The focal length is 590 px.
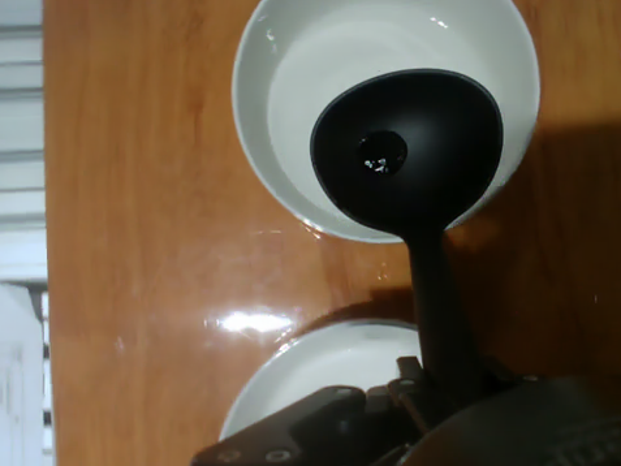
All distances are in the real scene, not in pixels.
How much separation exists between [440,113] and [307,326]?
0.735ft

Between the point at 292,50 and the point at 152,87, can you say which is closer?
the point at 292,50

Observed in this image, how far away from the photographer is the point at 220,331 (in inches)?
16.42

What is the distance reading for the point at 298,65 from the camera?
0.404 m

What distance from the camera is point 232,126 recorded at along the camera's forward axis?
1.401ft

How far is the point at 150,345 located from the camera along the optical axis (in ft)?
1.374

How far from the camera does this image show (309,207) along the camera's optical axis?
0.371 metres

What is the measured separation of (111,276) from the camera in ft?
1.389

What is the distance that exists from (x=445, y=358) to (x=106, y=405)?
33.0cm

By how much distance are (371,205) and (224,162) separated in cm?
21.7

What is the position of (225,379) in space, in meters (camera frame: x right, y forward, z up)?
(-0.059, 0.415, -0.102)

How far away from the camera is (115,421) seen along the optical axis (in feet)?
1.366

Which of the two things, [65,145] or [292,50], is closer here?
[292,50]

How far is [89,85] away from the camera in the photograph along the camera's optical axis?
434 millimetres

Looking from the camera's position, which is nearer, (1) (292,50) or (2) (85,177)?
(1) (292,50)

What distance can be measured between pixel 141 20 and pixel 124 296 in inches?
7.81

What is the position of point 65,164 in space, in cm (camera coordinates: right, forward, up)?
(-17.3, 43.1, 4.8)

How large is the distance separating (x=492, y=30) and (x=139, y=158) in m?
0.255

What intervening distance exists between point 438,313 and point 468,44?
279mm

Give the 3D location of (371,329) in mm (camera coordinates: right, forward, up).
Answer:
(35, 332, -55)

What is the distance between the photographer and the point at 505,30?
0.355 meters
